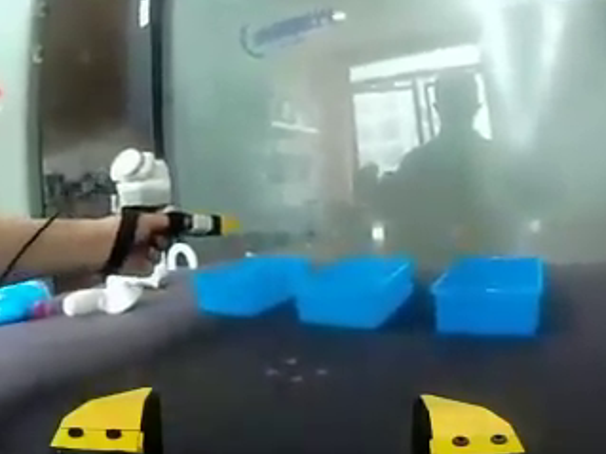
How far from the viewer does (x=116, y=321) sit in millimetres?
523

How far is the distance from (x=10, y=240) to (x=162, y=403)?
8.72 inches

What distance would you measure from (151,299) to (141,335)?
0.198m

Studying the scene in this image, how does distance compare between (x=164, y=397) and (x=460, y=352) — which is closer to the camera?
(x=164, y=397)

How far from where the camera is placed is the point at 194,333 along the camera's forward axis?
47.0cm

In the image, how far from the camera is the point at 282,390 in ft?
1.024

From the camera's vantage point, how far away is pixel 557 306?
1.339 ft

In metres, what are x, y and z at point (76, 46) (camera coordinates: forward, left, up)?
(1.309, 0.904, 0.715)

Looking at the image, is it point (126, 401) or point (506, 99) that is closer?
point (126, 401)

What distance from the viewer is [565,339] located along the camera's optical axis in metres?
0.319

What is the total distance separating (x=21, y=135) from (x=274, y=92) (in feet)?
4.378

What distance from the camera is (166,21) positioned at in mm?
974

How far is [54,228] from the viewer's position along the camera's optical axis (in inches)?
14.65

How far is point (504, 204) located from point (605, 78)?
296mm

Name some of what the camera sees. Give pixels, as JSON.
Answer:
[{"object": "frosted glass wall", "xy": [464, 65]}]

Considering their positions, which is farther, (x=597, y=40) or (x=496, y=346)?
(x=597, y=40)

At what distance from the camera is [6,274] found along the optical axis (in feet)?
1.025

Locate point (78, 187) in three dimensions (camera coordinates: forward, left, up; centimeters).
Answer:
(143.3, 89.7, 15.3)
